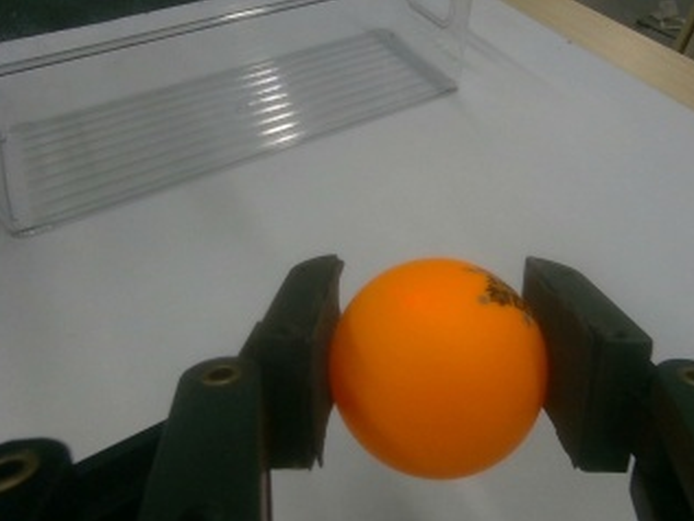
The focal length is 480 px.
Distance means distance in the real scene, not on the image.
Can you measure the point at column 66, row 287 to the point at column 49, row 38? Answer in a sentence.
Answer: A straight line from the point at column 66, row 287 to the point at column 49, row 38 would be 23.8 centimetres long.
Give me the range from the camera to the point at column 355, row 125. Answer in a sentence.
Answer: The scene depth at the point at column 355, row 125 is 27.0 centimetres.
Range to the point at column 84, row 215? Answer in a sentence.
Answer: The point at column 84, row 215 appears at a camera distance of 23.5 centimetres.
